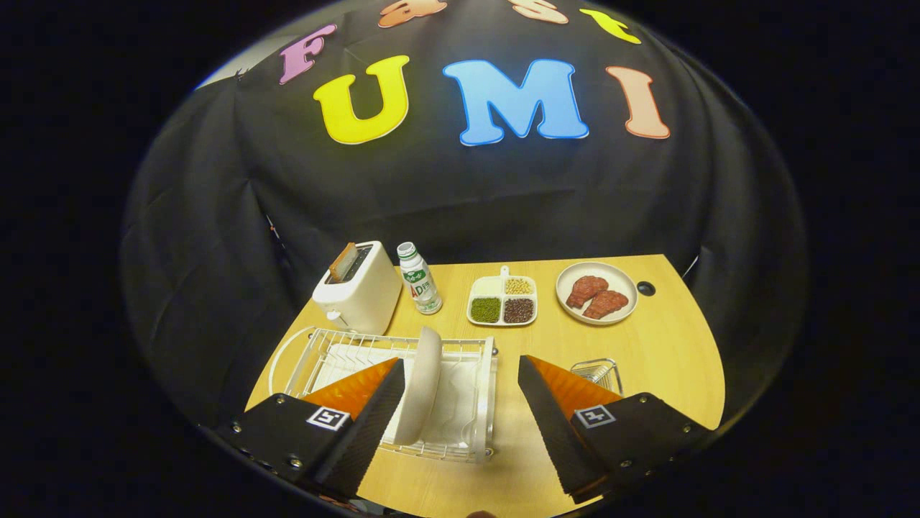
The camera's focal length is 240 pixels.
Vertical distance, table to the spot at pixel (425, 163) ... 0.34 meters
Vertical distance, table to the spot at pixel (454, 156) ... 0.35 meters
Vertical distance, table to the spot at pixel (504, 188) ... 0.23 meters
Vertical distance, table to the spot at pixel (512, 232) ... 0.08 meters
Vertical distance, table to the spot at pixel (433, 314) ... 0.00 meters
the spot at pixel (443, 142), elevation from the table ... 0.40 meters
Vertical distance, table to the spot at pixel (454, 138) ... 0.40 meters
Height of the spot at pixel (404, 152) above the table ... 0.39 meters
